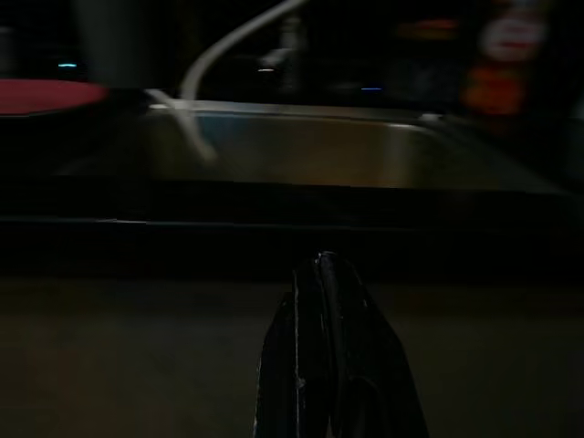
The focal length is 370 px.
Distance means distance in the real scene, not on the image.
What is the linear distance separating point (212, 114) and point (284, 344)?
62.2cm

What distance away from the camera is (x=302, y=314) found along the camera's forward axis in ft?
0.259

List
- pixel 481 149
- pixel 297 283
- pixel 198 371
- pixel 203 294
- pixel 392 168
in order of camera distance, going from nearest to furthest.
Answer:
pixel 297 283 → pixel 203 294 → pixel 198 371 → pixel 481 149 → pixel 392 168

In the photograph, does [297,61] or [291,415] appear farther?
[297,61]

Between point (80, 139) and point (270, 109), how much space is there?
1.065 ft

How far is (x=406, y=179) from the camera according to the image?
2.228 feet

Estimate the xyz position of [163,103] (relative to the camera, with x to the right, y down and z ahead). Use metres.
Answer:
(-0.219, -0.193, 0.641)

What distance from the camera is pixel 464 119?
0.618 metres

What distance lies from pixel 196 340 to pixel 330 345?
276mm

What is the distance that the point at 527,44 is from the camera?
56.8cm

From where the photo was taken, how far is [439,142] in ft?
2.049

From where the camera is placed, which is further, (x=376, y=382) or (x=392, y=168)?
(x=392, y=168)

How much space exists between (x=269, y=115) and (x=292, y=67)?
3.83 inches

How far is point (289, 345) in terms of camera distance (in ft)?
0.247

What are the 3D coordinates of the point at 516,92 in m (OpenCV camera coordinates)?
(0.371, -0.199, 0.597)

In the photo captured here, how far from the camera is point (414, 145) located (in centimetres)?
65.6

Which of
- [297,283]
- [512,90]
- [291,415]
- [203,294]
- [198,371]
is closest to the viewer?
[291,415]

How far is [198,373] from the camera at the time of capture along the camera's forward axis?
34.0cm

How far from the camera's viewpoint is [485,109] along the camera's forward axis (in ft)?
2.035

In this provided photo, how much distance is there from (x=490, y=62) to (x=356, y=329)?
670 millimetres

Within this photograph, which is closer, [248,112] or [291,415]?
[291,415]

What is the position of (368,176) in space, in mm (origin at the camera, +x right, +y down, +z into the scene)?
(149, -73, 705)
